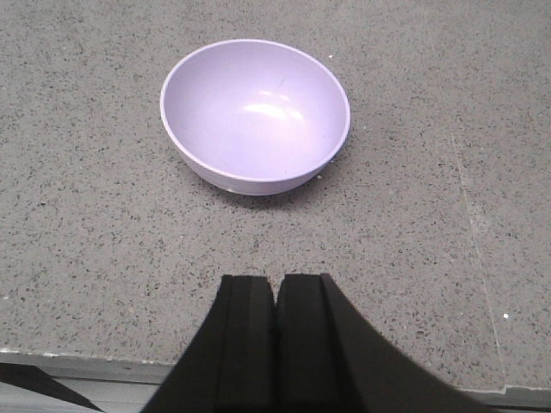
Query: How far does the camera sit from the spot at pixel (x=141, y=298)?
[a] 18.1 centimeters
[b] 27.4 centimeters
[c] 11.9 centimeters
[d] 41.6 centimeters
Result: [b]
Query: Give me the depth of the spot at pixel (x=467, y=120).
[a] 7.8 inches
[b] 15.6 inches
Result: [b]
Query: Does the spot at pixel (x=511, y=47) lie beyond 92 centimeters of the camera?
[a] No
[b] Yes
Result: [a]
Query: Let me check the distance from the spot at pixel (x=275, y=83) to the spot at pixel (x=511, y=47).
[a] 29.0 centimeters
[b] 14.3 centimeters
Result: [a]
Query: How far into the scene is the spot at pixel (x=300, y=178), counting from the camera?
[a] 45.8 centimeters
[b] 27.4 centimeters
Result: [b]
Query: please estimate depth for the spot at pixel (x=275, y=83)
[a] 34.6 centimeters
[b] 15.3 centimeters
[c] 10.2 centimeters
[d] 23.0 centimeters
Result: [a]
